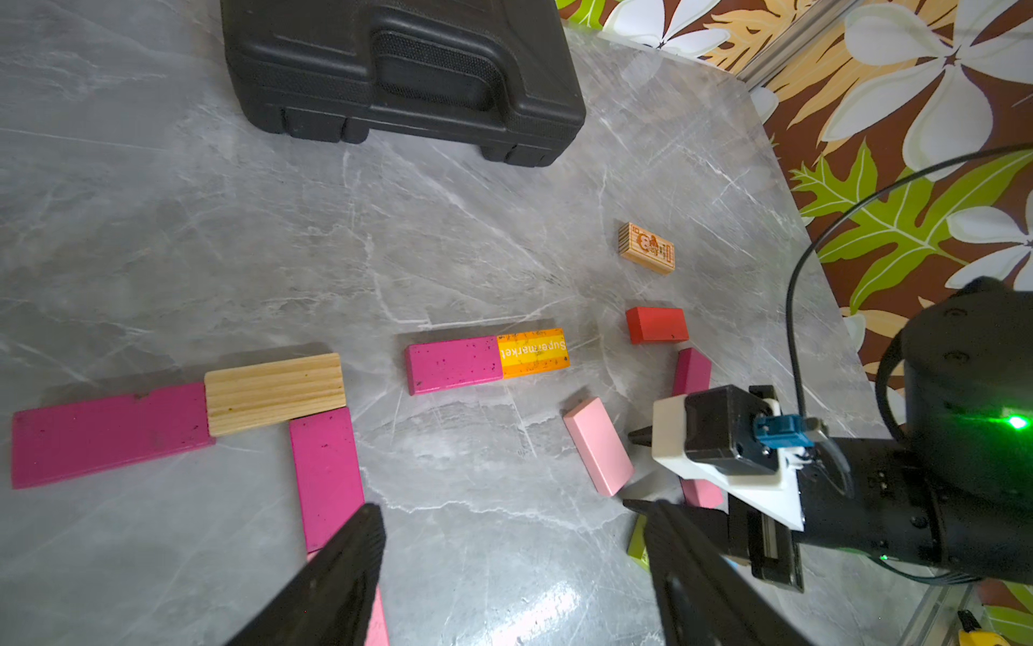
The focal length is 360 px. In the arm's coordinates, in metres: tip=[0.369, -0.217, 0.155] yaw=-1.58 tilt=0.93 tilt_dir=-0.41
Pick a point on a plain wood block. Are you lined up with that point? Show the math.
Plain wood block: at (267, 393)
Going straight down, the gripper lands at: (404, 492)
Offset right in the image: about -0.075 m
Offset up in the image: about 0.046 m
Image right, in the arm's axes = (cos(yaw), sin(yaw)) = (cos(-1.58), sin(-1.58)) = (-0.009, -1.000)
Image up, in the arm's axes = (-sin(yaw), cos(yaw)) = (1.000, -0.009)
Move = offset right * image right + offset up * image up = -0.075 * (-0.009, -1.000) + 0.046 * (1.000, -0.009) = (0.047, 0.075) m
Goal = tip + move = (0.369, -0.217) + (0.047, 0.075) = (0.416, -0.142) m
Distance to move = sqrt(0.047^2 + 0.075^2) = 0.089 m
Lined up (within 0.02 m)? 0.089 >= 0.02, so no
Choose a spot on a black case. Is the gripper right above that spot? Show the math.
Black case: at (460, 70)
Going straight down, the gripper lands at: (404, 492)
Offset right in the image: about 0.003 m
Offset up in the image: about 0.259 m
Image right, in the arm's axes = (cos(yaw), sin(yaw)) = (cos(-1.58), sin(-1.58)) = (-0.009, -1.000)
Image up, in the arm's axes = (-sin(yaw), cos(yaw)) = (1.000, -0.009)
Move = offset right * image right + offset up * image up = 0.003 * (-0.009, -1.000) + 0.259 * (1.000, -0.009) = (0.259, -0.005) m
Goal = tip + move = (0.369, -0.217) + (0.259, -0.005) = (0.628, -0.222) m
Distance to move = sqrt(0.259^2 + (-0.005)^2) = 0.259 m
Lined up (within 0.02 m)? 0.259 >= 0.02, so no
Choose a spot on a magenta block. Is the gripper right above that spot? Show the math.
Magenta block: at (91, 447)
Going straight down, the gripper lands at: (404, 492)
Offset right in the image: about -0.133 m
Offset up in the image: about 0.021 m
Image right, in the arm's axes = (cos(yaw), sin(yaw)) = (cos(-1.58), sin(-1.58)) = (-0.009, -1.000)
Image up, in the arm's axes = (-sin(yaw), cos(yaw)) = (1.000, -0.009)
Move = offset right * image right + offset up * image up = -0.133 * (-0.009, -1.000) + 0.021 * (1.000, -0.009) = (0.022, 0.133) m
Goal = tip + move = (0.369, -0.217) + (0.022, 0.133) = (0.391, -0.084) m
Distance to move = sqrt(0.022^2 + 0.133^2) = 0.135 m
Lined up (within 0.02 m)? 0.135 >= 0.02, so no
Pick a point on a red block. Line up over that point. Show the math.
Red block: at (654, 324)
Going straight down, the gripper lands at: (404, 492)
Offset right in the image: about 0.204 m
Offset up in the image: about 0.124 m
Image right, in the arm's axes = (cos(yaw), sin(yaw)) = (cos(-1.58), sin(-1.58)) = (-0.009, -1.000)
Image up, in the arm's axes = (-sin(yaw), cos(yaw)) = (1.000, -0.009)
Move = offset right * image right + offset up * image up = 0.204 * (-0.009, -1.000) + 0.124 * (1.000, -0.009) = (0.122, -0.205) m
Goal = tip + move = (0.369, -0.217) + (0.122, -0.205) = (0.491, -0.422) m
Distance to move = sqrt(0.122^2 + (-0.205)^2) = 0.239 m
Already lined up (within 0.02 m)? 0.239 >= 0.02, so no
